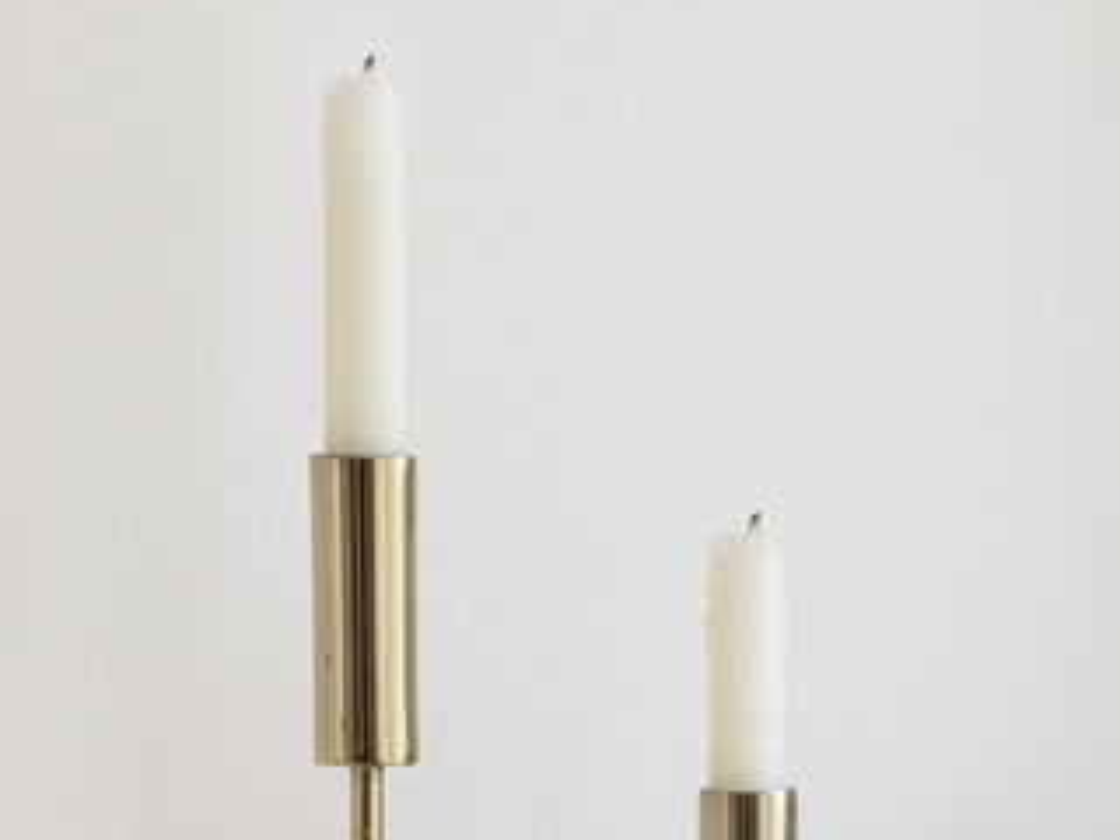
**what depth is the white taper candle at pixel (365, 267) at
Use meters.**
Its depth is about 1.430 meters.

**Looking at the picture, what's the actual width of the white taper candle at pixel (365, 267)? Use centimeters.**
Around 1.9 centimeters across.

